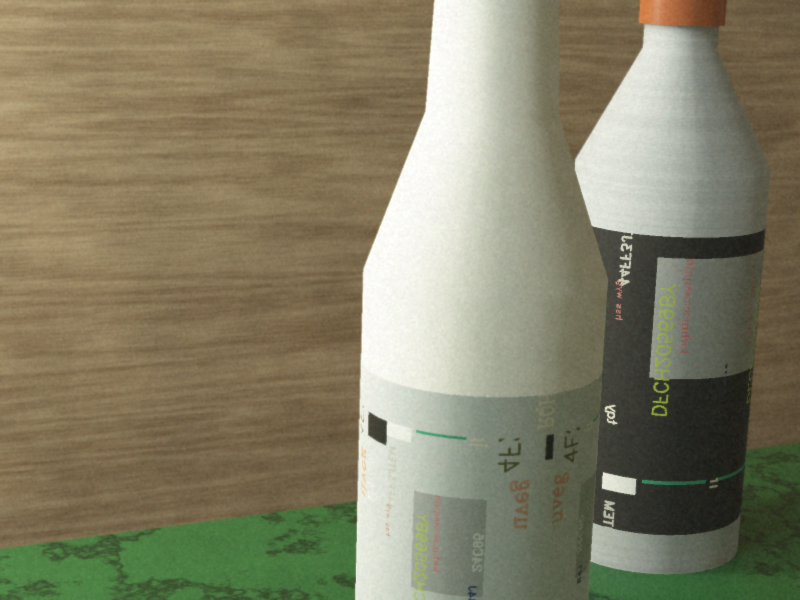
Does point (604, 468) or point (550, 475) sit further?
point (604, 468)

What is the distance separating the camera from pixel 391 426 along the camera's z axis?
34.8 centimetres

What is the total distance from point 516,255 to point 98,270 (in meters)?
0.550

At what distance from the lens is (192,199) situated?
0.859 metres

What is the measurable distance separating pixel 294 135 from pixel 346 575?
0.412m

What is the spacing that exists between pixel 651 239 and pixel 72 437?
466 mm

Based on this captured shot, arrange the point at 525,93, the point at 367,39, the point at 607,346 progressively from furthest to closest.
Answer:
the point at 367,39 > the point at 607,346 > the point at 525,93

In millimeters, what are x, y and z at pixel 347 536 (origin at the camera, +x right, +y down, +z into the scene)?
(-20, 89, 553)

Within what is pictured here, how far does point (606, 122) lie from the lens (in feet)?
1.698

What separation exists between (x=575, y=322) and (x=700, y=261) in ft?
0.569

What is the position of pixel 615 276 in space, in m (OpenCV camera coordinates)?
(0.075, -0.008, 0.510)

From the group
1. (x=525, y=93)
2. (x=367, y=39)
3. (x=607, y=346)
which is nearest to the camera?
(x=525, y=93)

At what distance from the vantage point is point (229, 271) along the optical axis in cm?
87.8

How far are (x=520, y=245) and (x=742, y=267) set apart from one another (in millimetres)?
198

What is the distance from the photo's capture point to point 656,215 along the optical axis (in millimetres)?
499

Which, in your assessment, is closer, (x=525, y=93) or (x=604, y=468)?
(x=525, y=93)

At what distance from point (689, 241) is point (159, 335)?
443 millimetres

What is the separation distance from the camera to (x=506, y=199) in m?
0.334

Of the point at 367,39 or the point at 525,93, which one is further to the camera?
the point at 367,39

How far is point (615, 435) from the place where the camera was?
521 mm

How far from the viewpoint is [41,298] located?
835 mm

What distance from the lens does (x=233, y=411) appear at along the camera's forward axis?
2.951 ft

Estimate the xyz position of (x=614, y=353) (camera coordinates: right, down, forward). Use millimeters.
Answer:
(76, 19, 515)
